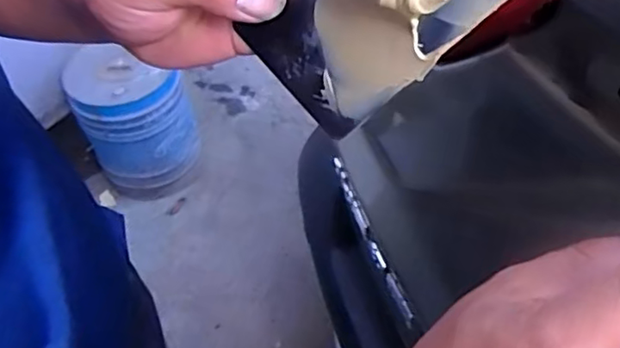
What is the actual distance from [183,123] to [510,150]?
1.217 metres

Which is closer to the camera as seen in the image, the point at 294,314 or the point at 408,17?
the point at 408,17

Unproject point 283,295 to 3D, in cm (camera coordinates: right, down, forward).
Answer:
(-6.0, 27.6, 140.2)

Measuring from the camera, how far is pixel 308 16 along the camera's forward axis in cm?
25.0

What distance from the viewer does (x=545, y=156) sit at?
0.302 metres

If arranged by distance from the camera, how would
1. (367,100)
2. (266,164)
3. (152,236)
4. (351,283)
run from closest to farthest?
(367,100), (351,283), (152,236), (266,164)

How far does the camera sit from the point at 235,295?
1419 mm

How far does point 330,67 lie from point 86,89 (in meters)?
1.225

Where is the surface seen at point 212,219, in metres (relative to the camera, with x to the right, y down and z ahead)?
(-0.245, 0.113, 1.542)

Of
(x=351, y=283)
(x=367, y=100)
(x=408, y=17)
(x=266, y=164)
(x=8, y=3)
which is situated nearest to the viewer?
(x=408, y=17)

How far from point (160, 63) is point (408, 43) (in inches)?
5.06

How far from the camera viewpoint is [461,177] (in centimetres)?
40.3

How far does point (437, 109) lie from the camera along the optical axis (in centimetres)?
40.4

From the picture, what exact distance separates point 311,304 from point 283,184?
0.382m

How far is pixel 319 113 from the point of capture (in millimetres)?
276

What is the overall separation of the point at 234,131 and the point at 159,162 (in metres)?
0.320

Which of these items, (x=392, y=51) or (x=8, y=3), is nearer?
(x=392, y=51)

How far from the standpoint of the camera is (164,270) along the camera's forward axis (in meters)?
1.471

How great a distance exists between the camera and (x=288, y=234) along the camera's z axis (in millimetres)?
1491

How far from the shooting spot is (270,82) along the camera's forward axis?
176.7 cm

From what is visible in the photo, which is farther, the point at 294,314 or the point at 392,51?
the point at 294,314

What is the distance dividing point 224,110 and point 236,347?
28.76 inches

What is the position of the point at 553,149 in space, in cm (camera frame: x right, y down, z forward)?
(11.6, -1.2, 29.2)
